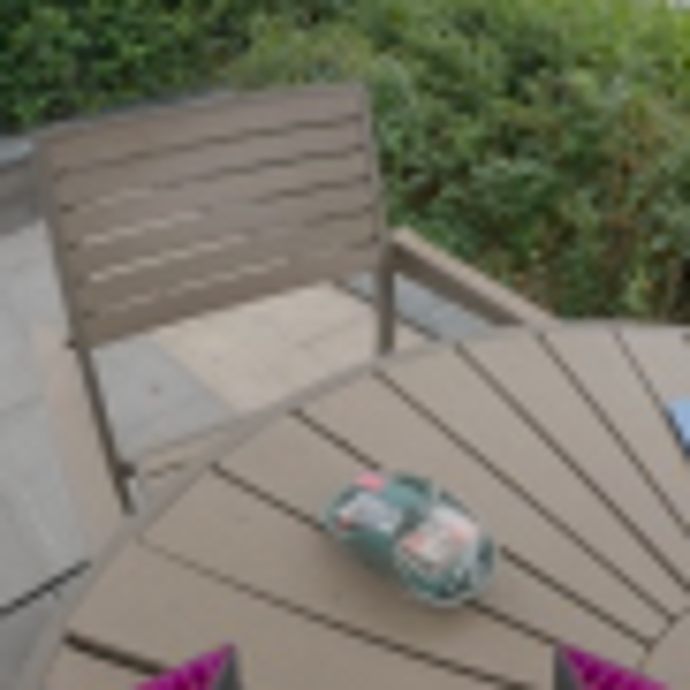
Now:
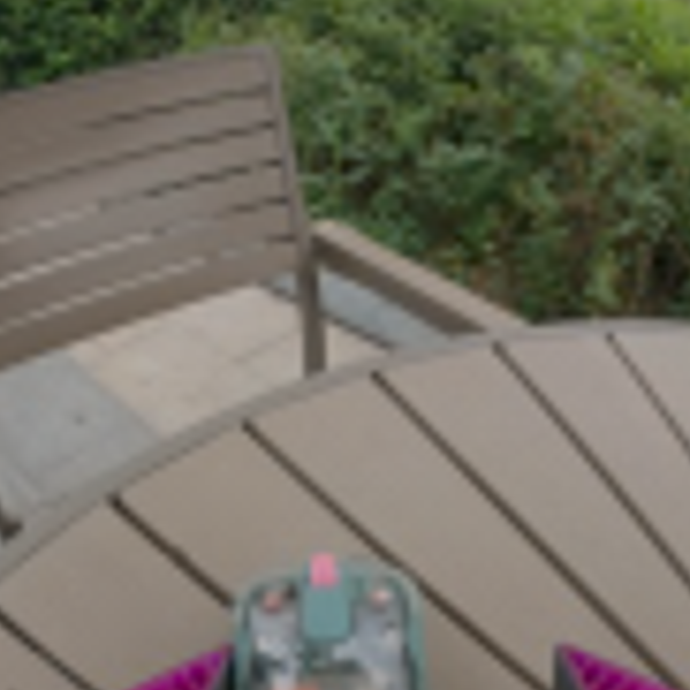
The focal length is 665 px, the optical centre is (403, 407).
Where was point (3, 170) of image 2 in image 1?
[143, 172]
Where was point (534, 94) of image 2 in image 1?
[582, 116]
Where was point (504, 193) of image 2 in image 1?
[551, 206]
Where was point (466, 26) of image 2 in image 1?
[521, 47]
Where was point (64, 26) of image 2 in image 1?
[138, 21]
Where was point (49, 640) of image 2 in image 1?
[266, 487]
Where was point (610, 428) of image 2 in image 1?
[610, 389]
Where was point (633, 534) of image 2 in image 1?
[617, 449]
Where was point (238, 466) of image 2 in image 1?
[377, 396]
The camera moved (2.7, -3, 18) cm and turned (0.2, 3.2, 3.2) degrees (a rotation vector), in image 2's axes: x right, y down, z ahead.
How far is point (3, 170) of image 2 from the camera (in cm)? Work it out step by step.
Match in image 1: (143, 172)
Lens distortion: too large to triangulate
Depth by eye ≈ 57.0 cm
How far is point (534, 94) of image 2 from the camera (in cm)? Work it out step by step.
Match in image 1: (582, 116)
Lens distortion: too large to triangulate
Depth by eye ≈ 174.1 cm
